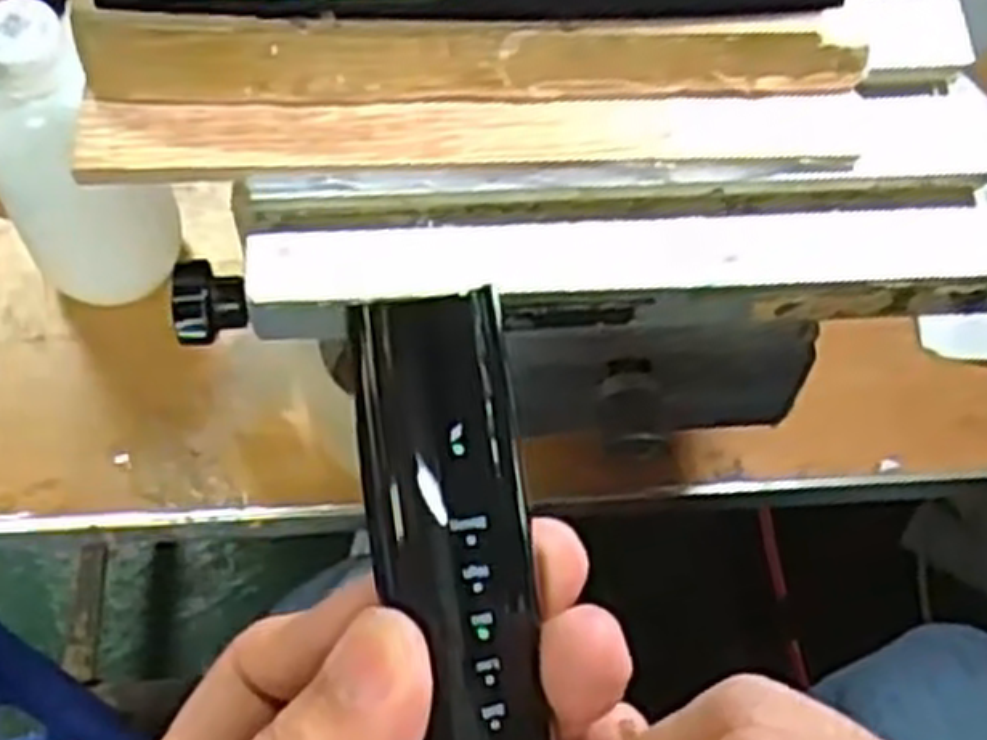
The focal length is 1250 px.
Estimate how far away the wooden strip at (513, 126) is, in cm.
30.8
